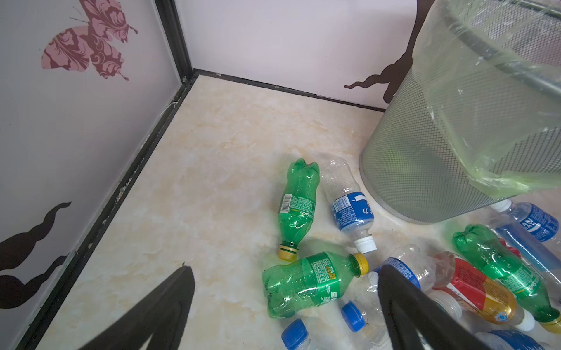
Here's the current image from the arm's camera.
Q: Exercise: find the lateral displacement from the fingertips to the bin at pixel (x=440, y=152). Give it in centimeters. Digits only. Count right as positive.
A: 21
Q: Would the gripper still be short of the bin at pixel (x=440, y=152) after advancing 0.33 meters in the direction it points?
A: no
